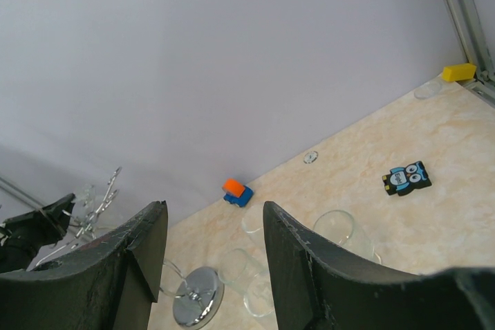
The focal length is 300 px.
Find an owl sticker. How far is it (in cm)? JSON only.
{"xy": [408, 178], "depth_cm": 52.3}
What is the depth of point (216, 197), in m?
0.94
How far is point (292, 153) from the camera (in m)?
0.82
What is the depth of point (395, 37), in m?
0.62
